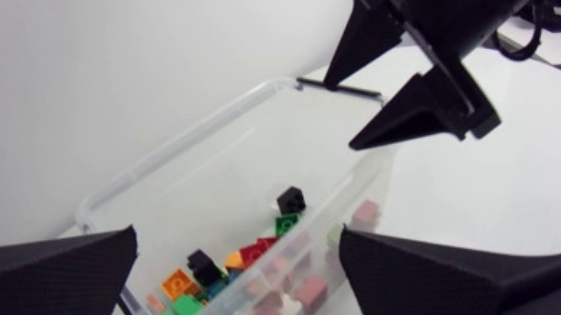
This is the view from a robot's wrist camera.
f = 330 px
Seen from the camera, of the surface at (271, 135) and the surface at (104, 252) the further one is the surface at (271, 135).
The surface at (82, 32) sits 43.3cm from the camera.
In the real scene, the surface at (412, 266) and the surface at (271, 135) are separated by 34.2cm, point to point.
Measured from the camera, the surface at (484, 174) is 43.3cm away.
